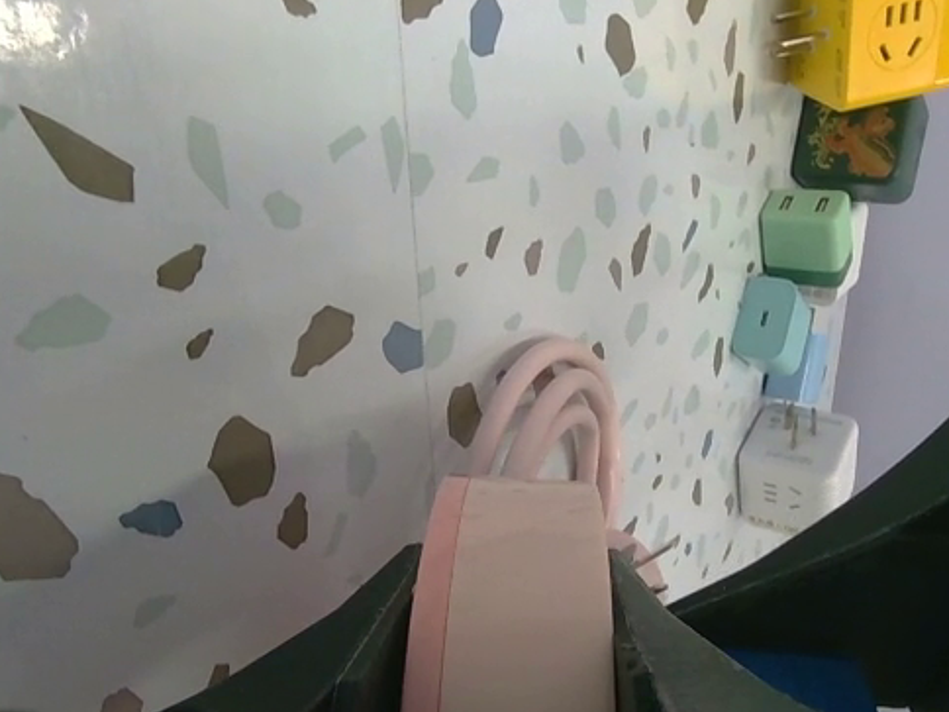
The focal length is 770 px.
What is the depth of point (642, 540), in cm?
34.7
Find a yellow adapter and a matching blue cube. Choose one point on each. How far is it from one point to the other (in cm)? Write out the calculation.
Yellow adapter: pixel (881, 26), depth: about 32.0 cm
Matching blue cube: pixel (775, 316), depth: about 38.6 cm
Offset in the image plane: about 11.6 cm
Depth offset = 38.6 - 32.0 = 6.6 cm
Total distance = sqrt(offset in the image plane^2 + depth offset^2) = sqrt(11.6^2 + 6.6^2) = 13.3 cm
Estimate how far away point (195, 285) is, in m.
0.135
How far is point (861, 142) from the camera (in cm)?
39.3
